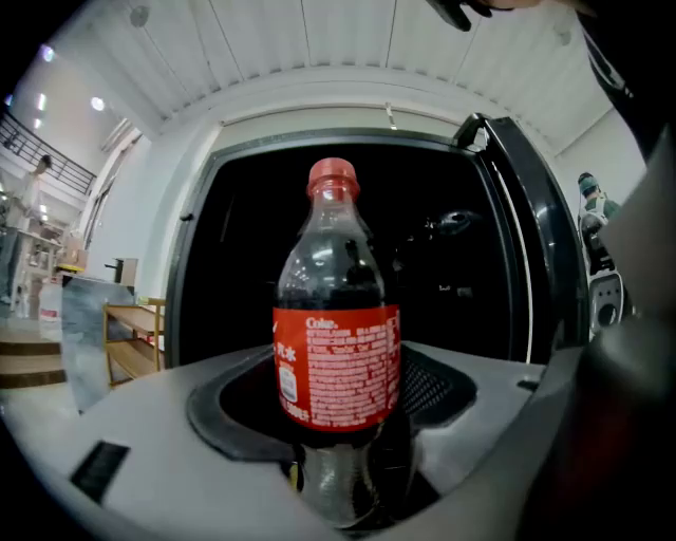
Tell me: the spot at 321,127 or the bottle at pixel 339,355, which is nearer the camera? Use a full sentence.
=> Depth-wise, of the spot at 321,127 and the bottle at pixel 339,355, the nearer is the bottle at pixel 339,355.
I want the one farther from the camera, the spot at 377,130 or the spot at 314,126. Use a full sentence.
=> Measured from the camera, the farther of the spot at 377,130 and the spot at 314,126 is the spot at 314,126.
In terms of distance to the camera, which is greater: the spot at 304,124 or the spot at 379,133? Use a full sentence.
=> Of the spot at 304,124 and the spot at 379,133, the one sitting further away is the spot at 304,124.
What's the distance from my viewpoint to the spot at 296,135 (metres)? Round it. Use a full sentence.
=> The spot at 296,135 lies at roughly 0.15 meters from the camera.
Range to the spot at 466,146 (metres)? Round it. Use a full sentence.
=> The range from the camera to the spot at 466,146 is 0.13 meters.
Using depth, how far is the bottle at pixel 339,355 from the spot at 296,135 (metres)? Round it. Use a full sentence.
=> The distance separating the bottle at pixel 339,355 and the spot at 296,135 is roughly 0.22 meters.
